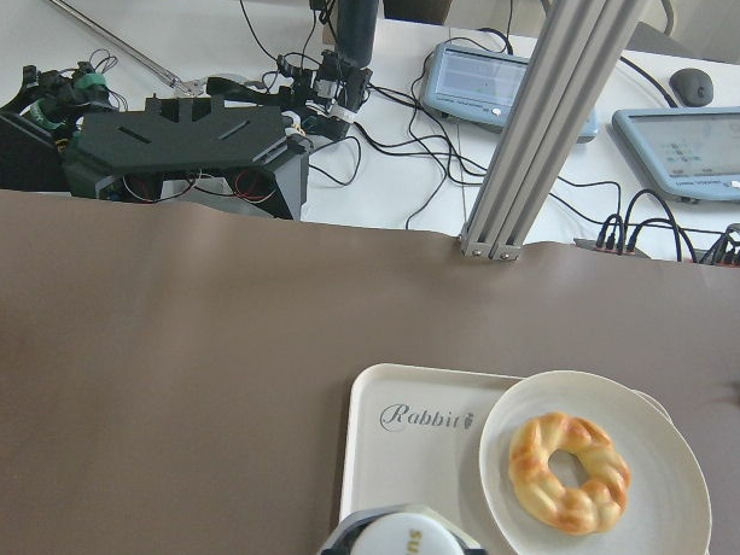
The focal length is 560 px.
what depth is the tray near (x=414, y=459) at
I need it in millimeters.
491mm
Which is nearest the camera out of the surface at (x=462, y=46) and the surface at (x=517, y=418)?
the surface at (x=517, y=418)
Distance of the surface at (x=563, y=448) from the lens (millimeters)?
495mm
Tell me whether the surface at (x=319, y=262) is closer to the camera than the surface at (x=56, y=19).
yes
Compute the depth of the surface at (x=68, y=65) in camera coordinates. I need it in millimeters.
940mm
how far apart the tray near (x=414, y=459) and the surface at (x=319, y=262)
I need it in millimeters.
235mm
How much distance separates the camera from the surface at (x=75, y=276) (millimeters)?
567mm
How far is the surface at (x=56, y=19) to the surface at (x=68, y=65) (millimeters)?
156mm
